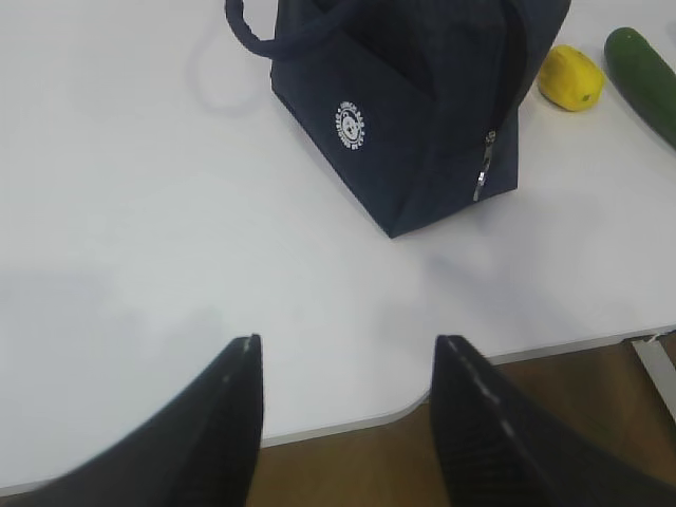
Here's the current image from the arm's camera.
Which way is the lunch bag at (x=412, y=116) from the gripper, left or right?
right

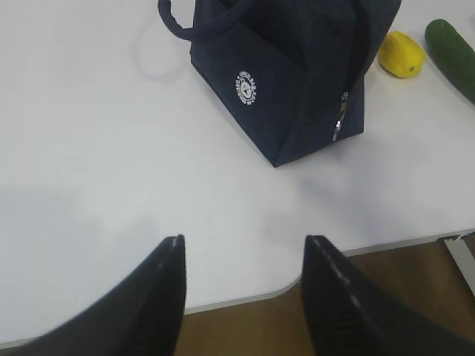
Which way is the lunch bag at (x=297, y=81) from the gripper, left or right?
right

